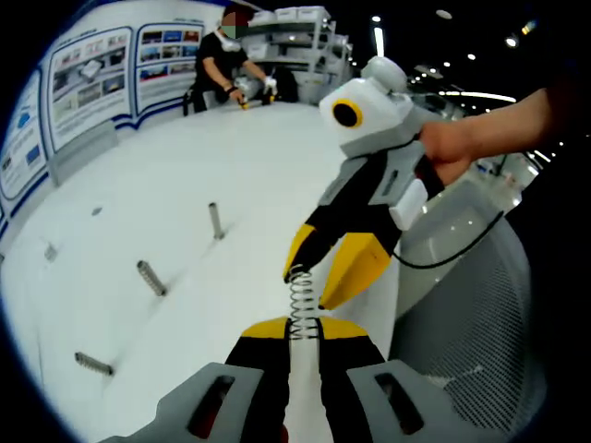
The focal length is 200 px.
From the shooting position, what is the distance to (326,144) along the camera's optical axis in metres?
0.634

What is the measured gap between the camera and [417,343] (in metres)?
0.177

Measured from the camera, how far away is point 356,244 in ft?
0.356

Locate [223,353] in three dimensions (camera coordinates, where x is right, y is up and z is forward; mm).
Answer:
(-76, -128, 156)

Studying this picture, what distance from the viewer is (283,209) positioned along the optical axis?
335 millimetres

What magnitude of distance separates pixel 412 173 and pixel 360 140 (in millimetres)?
57

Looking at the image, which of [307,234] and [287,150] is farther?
[287,150]

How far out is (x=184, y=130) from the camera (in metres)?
0.689

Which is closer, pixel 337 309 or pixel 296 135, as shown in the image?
pixel 337 309

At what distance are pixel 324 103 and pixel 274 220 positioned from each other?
20.5 centimetres

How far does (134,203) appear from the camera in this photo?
301 mm

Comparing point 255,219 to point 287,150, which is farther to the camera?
point 287,150

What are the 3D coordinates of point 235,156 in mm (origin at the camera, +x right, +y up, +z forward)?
(-169, 187, 486)

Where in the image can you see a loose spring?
(297,293)

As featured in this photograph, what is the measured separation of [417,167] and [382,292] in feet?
0.572

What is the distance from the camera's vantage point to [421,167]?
11.9 cm

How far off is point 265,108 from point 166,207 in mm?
1146

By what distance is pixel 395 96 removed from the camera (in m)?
0.118
